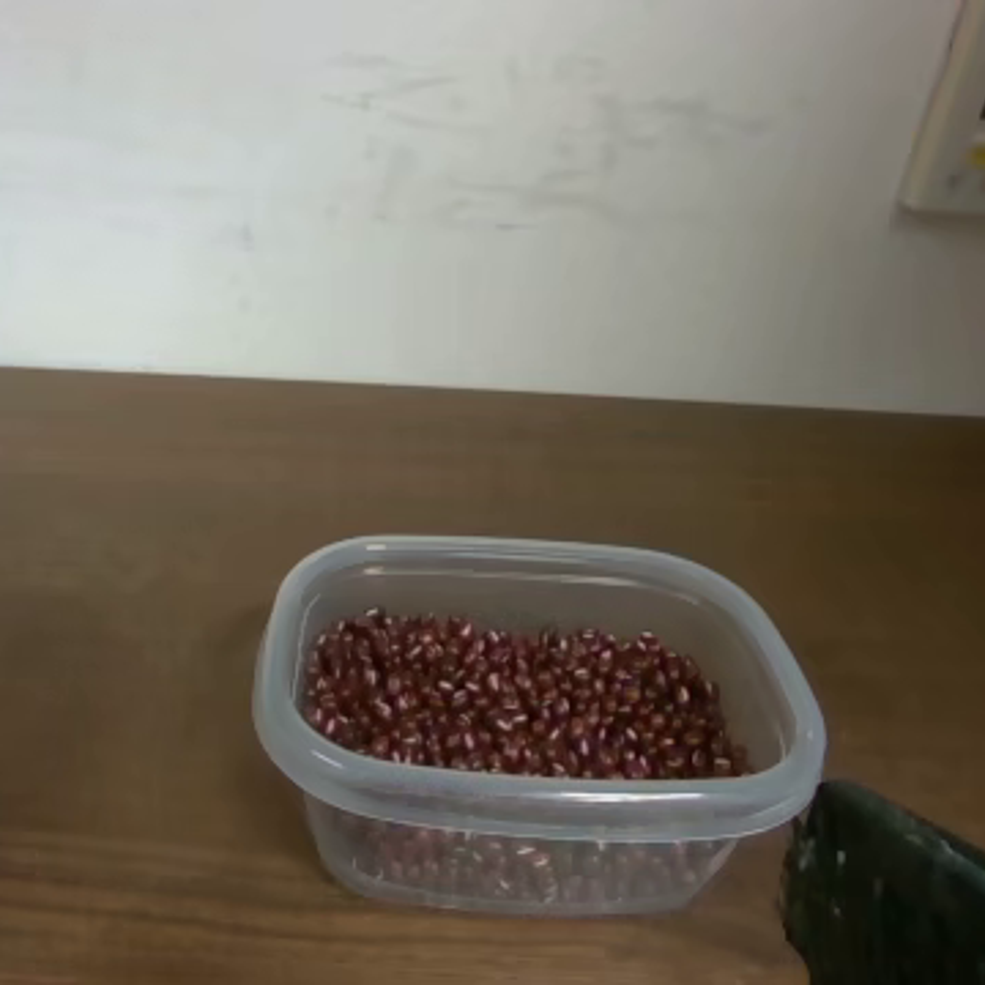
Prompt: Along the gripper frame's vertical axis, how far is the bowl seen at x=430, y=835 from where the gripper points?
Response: 11.3 cm down

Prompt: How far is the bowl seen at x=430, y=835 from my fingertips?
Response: about 15.7 cm

